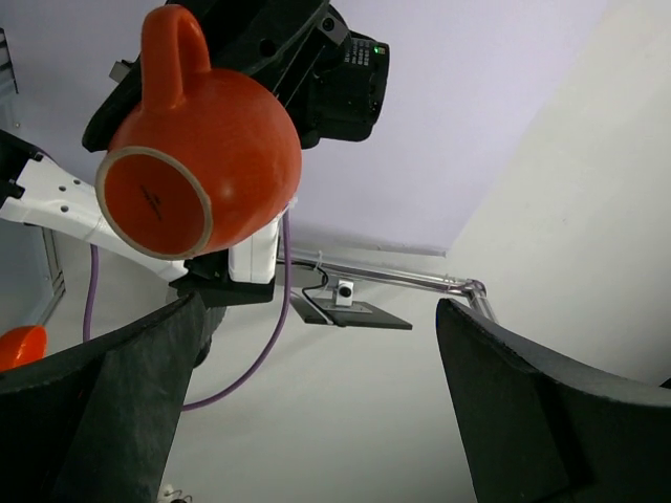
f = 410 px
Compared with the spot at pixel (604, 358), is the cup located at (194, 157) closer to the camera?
yes

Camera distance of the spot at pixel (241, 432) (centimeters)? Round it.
It's roughly 150 centimeters from the lens.

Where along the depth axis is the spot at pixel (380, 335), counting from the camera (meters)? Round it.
Estimated at 1.20 meters.

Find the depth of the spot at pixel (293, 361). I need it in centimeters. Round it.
Looks like 125 centimeters.

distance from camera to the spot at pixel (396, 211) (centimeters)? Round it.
It's 89 centimeters away.

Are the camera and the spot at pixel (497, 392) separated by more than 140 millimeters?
no

